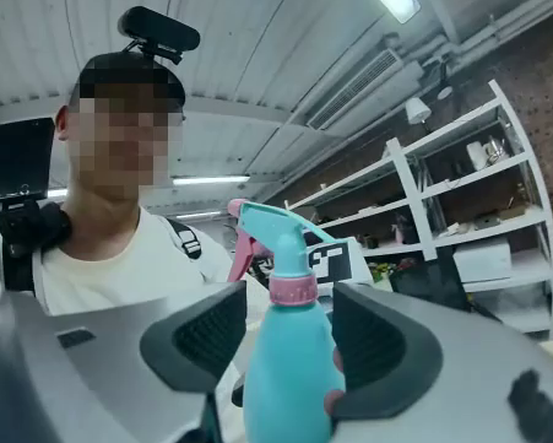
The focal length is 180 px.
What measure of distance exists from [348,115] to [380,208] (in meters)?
1.192

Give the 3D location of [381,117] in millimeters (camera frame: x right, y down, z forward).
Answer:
(1369, -1324, 1937)

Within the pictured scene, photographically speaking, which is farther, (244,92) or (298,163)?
(298,163)

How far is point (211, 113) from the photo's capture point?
1.665 meters

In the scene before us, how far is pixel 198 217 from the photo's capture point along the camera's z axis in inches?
198.02

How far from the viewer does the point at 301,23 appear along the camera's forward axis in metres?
0.977

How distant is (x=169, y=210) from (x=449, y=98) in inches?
229.07

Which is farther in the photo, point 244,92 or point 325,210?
point 325,210

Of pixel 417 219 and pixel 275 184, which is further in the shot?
pixel 275 184

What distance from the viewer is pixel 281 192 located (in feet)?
14.742

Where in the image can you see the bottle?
(291, 382)

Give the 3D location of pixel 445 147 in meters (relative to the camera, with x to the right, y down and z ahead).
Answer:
(1.864, -0.752, 1.464)

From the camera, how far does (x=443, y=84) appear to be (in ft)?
3.124

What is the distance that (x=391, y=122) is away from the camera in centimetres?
194.1

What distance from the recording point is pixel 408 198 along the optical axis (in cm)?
143.3

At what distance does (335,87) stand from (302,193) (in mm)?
2287

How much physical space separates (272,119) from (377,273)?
2336 millimetres

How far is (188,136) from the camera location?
2.232m
